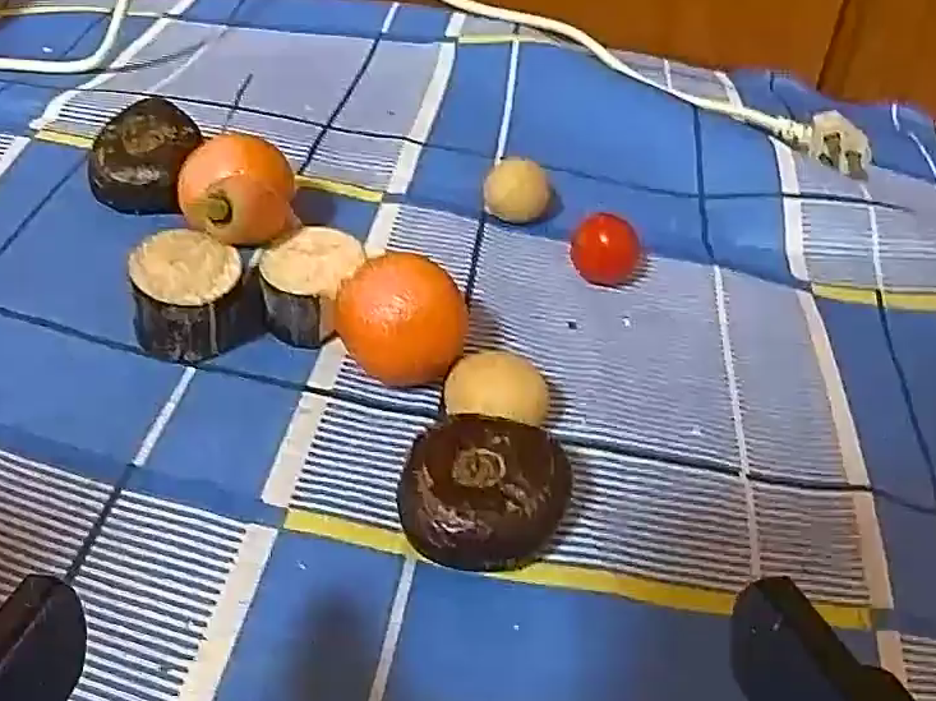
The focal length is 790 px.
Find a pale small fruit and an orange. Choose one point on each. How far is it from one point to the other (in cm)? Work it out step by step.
Pale small fruit: at (497, 386), depth ~ 20.9 cm
Orange: at (397, 305), depth ~ 21.3 cm
Gap across the image ~ 3.4 cm
Depth gap = 21.3 - 20.9 = 0.4 cm
Straight-line distance = sqrt(gap across the image**2 + depth gap**2) = sqrt(3.4**2 + 0.4**2) = 3.4 cm
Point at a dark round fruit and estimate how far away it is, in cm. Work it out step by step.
Position in the image: (483, 496)
Edge pixels: (399, 480), (567, 506)
Size in pixels = sqrt((567 - 399)**2 + (506 - 480)**2) = 170 px
Real size ~ 4.0 cm
Distance from the camera = focal length * real size / size in pixels = 790 * 4.0 / 170 = 18.6 cm
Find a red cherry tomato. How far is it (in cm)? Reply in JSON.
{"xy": [603, 243], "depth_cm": 26.6}
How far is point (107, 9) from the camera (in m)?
0.429
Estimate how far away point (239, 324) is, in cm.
23.4
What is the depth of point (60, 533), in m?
0.180
